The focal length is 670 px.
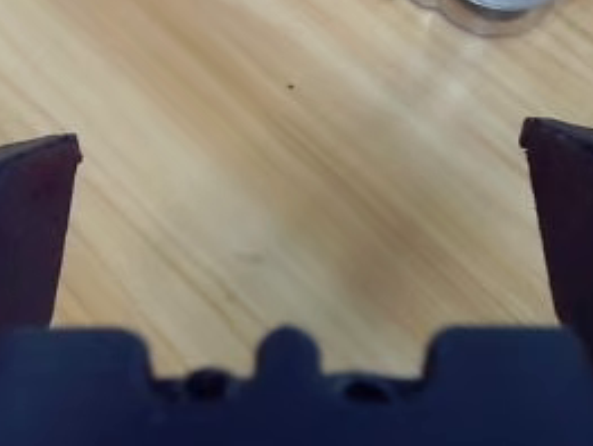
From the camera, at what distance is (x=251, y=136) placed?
0.333 metres

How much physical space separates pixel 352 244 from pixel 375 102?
0.245 feet

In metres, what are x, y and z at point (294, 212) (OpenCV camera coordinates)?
(-0.001, -0.005, 0.322)

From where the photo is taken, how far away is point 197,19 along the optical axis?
0.352 m

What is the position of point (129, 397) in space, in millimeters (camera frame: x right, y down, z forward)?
(-14, 14, 56)

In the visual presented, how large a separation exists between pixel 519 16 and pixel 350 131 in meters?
0.102

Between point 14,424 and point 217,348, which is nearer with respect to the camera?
point 14,424

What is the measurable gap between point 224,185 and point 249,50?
0.076 metres

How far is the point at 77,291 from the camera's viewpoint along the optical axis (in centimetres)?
31.4

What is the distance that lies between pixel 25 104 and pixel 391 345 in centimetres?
21.9

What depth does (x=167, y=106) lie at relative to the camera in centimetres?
33.8

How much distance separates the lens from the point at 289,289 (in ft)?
1.023

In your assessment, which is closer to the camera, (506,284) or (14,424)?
(14,424)

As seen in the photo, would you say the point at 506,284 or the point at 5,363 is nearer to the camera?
the point at 5,363

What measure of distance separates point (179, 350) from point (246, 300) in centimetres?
3.7

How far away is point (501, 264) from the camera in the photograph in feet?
1.023

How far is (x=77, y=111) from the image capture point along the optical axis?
0.340 m

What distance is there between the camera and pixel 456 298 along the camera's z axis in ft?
1.012

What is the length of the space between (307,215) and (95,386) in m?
0.265

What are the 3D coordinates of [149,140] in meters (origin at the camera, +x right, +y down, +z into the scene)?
(-0.074, -0.042, 0.334)

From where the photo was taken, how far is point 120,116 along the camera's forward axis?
1.108ft
